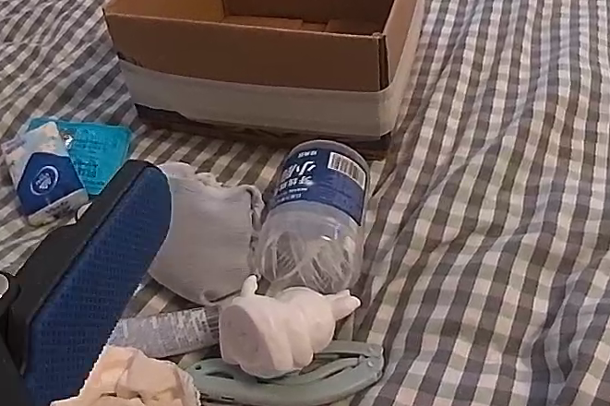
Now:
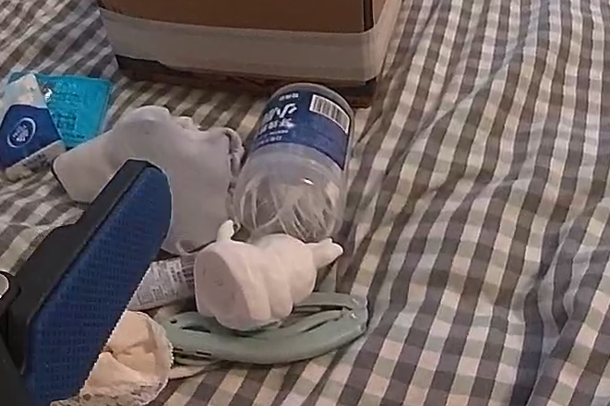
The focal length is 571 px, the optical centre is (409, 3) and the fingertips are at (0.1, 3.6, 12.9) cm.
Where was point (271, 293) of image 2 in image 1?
[293, 344]
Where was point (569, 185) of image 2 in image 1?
[576, 239]
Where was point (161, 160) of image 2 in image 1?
[179, 202]
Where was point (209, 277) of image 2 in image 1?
[234, 328]
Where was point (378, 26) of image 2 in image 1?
[393, 83]
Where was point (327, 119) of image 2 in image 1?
[344, 176]
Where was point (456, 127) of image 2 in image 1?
[468, 183]
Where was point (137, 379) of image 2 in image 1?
out of view
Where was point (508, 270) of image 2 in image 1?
[517, 321]
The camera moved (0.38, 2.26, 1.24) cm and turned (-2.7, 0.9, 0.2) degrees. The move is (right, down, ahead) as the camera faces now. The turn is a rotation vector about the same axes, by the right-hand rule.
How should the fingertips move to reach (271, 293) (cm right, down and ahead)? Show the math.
In image 1: (293, 344)
Lens distortion: too large to triangulate
Depth: about 23.7 cm
Right of the camera: about -6.4 cm
Down from the camera: about 13.6 cm
Offset = (right, down, depth) - fingertips = (-6.4, 13.6, 23.7) - (0.1, 3.6, 12.9) = (-6.5, 10.0, 10.8) cm
Between the fingers? no
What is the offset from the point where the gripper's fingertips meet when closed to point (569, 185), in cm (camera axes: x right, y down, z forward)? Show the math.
In image 1: (576, 239)
Lens distortion: too large to triangulate
Depth: about 31.6 cm
Right of the camera: about 9.5 cm
Down from the camera: about 10.8 cm
Offset = (right, down, depth) - fingertips = (9.5, 10.8, 31.6) - (0.1, 3.6, 12.9) = (9.4, 7.2, 18.7) cm
Between the fingers? no
